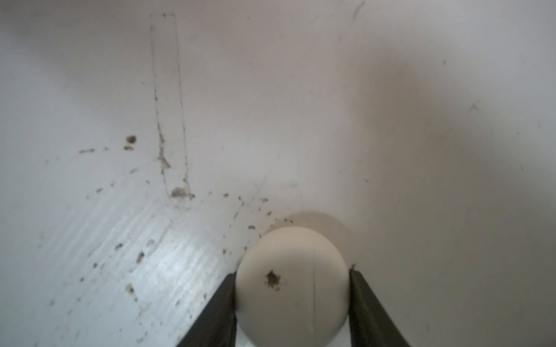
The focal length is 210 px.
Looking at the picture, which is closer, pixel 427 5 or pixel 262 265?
pixel 262 265

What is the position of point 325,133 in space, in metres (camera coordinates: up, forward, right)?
(0.019, 0.106, 0.025)

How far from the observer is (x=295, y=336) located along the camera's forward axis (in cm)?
8.4

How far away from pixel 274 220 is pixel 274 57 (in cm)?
7.6

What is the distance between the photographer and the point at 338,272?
0.282 feet

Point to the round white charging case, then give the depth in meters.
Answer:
(293,308), 0.083 meters

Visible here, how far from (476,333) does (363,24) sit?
0.17 m

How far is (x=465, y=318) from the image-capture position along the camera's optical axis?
108mm

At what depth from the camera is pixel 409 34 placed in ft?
0.36

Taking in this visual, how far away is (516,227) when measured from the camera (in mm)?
109

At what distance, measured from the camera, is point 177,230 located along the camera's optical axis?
0.338 ft

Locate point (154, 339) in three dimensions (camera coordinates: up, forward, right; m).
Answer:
(-0.070, 0.102, -0.055)

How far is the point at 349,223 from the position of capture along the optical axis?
4.17 inches

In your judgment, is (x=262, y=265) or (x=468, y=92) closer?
(x=262, y=265)

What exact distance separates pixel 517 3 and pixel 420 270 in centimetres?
15.7

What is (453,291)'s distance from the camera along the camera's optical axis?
10.7 cm

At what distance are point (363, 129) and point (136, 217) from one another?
11.7 centimetres
